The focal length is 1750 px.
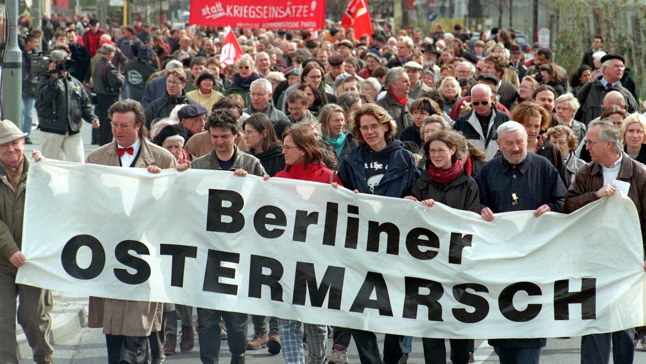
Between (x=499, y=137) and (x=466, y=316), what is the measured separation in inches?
49.9

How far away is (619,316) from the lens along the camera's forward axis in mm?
11391

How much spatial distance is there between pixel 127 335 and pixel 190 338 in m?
2.71

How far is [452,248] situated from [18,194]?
291 centimetres

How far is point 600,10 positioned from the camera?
41.5 meters

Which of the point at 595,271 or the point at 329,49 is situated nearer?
the point at 595,271

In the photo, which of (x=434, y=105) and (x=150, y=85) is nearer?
(x=434, y=105)

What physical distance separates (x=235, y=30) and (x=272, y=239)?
157 feet

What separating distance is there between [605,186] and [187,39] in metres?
30.9

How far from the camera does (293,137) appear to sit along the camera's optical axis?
11.9 meters

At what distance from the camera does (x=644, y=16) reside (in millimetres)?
37844

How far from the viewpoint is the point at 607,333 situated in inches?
449

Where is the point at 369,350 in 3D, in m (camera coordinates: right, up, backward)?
(0.31, -1.12, -11.59)

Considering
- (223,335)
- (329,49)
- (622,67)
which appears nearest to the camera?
(223,335)

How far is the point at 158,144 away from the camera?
597 inches

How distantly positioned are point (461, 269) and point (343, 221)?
2.85 ft

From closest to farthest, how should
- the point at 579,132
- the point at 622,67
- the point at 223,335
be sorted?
1. the point at 223,335
2. the point at 579,132
3. the point at 622,67

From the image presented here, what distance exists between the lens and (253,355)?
44.6 feet

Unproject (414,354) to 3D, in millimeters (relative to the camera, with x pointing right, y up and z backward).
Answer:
(727, -1368, -13922)

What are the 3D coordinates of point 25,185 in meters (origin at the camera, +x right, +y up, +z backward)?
(-2.00, -0.03, -11.73)

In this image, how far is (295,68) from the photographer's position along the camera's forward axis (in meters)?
27.8

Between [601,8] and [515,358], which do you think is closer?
[515,358]

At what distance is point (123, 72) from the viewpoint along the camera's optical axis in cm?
4016
